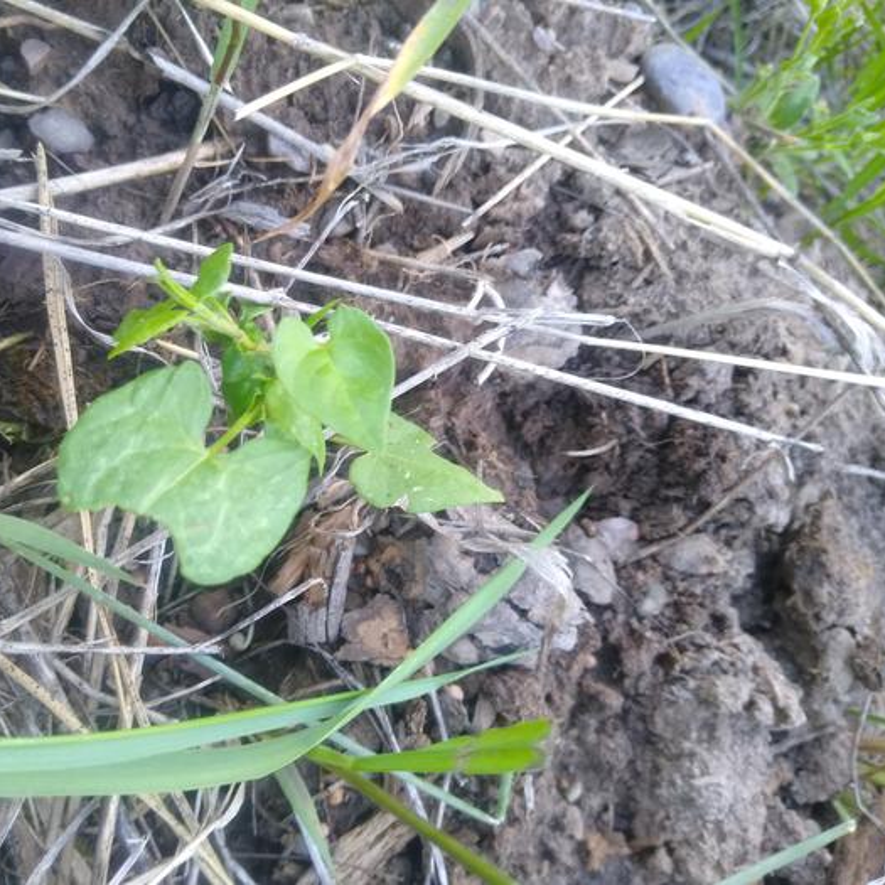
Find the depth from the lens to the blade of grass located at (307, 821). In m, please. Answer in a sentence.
In camera coordinates, the blade of grass located at (307, 821) has a depth of 0.334m.
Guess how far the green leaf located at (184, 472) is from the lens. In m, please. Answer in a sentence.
The depth at the green leaf located at (184, 472) is 0.296m.
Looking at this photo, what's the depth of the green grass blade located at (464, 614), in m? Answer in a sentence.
The green grass blade located at (464, 614) sits 0.333m from the camera.
